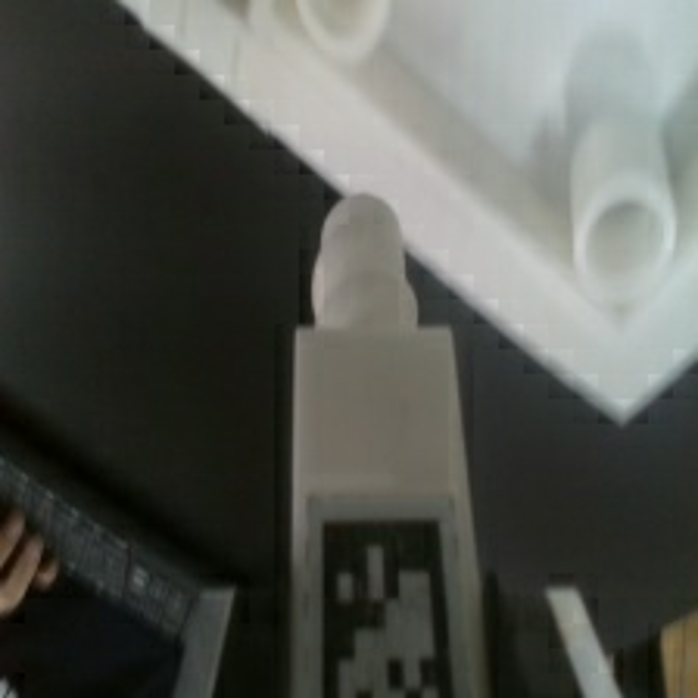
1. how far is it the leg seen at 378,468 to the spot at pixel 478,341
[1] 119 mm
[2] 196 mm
[2]
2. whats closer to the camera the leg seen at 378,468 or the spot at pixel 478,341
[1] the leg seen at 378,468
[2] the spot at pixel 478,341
[1]
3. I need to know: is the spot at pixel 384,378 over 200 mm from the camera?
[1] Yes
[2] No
[2]
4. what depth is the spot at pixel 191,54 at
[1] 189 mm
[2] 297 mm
[1]
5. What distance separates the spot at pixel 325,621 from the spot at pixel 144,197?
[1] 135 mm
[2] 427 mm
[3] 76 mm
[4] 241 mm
[4]
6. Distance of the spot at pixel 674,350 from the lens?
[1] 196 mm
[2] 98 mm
[1]
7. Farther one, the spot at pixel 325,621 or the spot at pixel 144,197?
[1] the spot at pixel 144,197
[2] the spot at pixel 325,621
[1]
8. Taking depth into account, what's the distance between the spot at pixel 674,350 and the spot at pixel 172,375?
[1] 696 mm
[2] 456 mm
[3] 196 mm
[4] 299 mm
[4]
